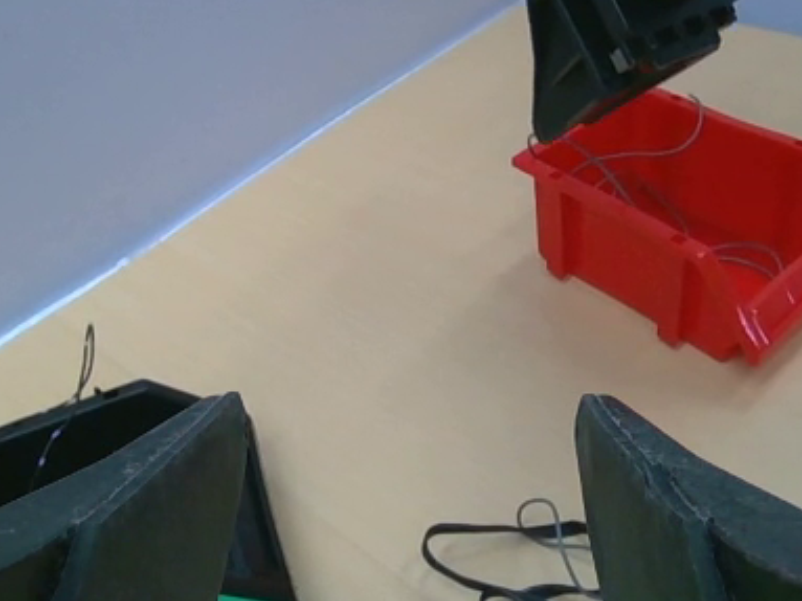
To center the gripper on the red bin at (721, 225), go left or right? right
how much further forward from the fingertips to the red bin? 0.304 m
